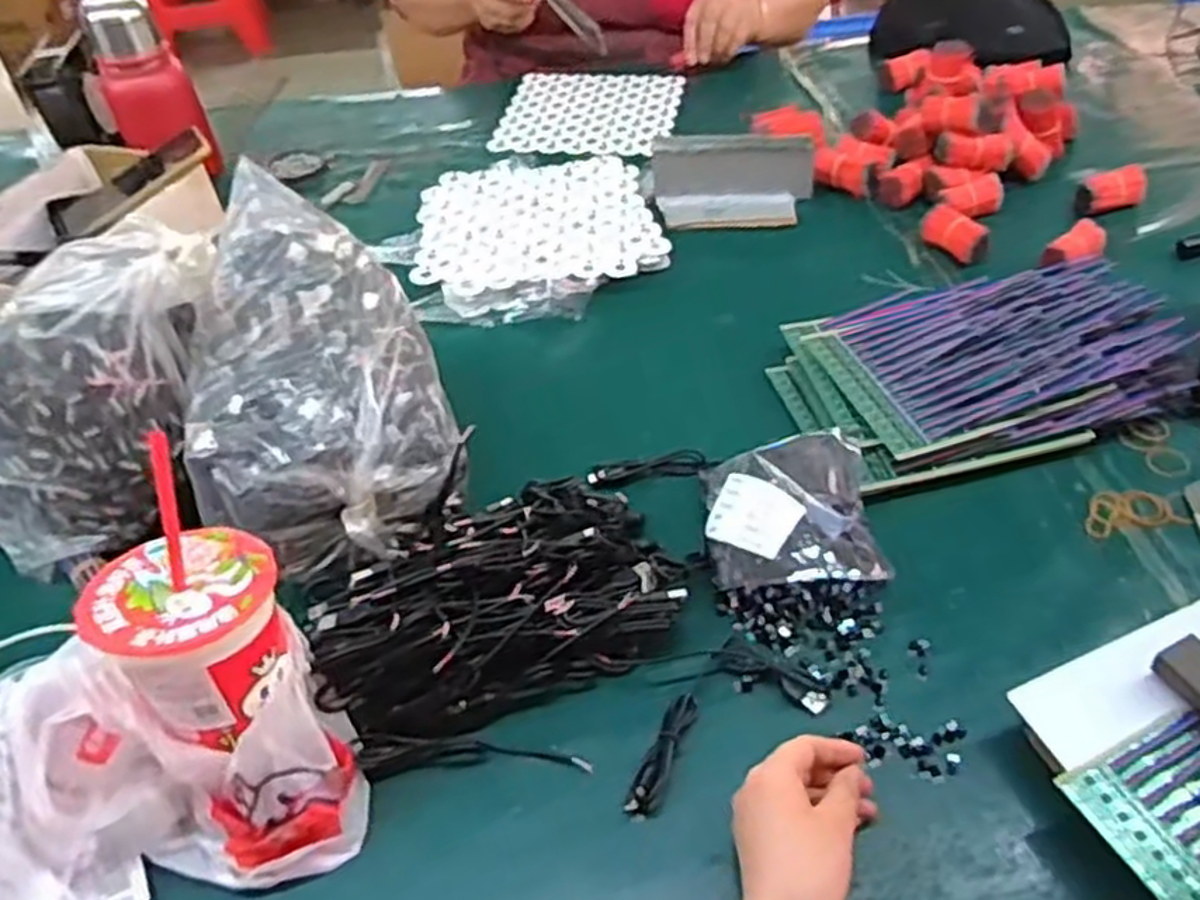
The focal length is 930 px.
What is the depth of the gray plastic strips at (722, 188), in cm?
98.2
